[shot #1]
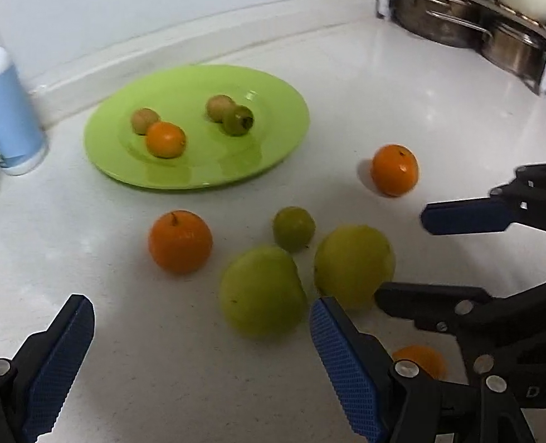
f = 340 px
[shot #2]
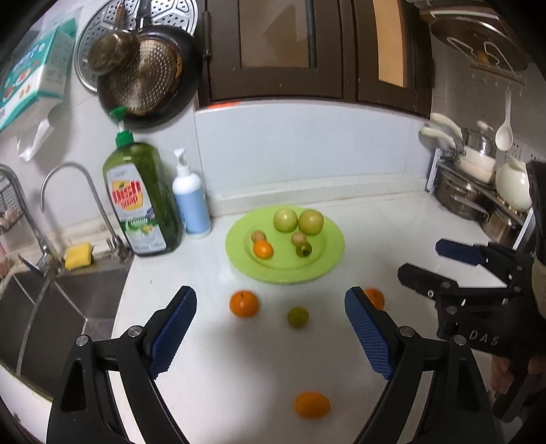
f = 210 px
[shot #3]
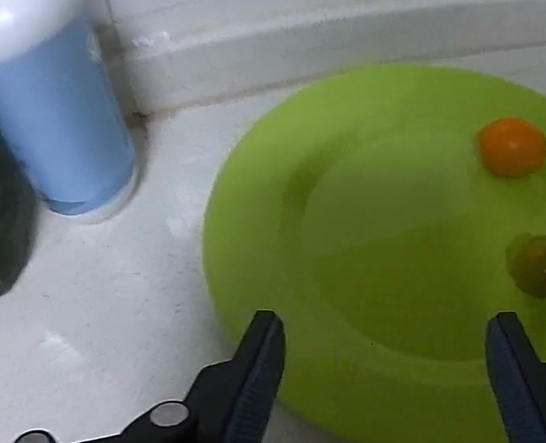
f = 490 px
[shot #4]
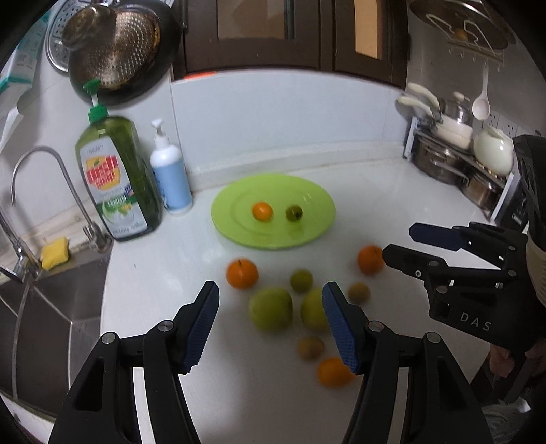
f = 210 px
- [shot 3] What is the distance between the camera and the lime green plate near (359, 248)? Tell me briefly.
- Looks like 8.7 inches.
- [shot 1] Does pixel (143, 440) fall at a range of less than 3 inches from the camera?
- No.
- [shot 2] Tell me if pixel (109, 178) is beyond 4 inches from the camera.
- Yes.
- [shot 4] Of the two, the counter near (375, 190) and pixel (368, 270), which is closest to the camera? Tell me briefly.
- Pixel (368, 270).
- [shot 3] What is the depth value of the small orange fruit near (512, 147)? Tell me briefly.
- 8.4 inches or so.
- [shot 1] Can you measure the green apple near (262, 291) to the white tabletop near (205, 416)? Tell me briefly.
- About 3.0 inches apart.
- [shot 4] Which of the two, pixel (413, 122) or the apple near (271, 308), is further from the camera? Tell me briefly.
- Pixel (413, 122) is the farther one.
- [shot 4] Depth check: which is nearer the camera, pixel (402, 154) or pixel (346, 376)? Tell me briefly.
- Pretty sure it's pixel (346, 376).
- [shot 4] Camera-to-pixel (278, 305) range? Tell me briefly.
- Around 7.9 inches.
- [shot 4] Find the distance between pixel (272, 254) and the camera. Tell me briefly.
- The camera is 12.2 inches from pixel (272, 254).
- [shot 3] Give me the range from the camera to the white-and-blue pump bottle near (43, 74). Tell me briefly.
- About 7.0 inches.
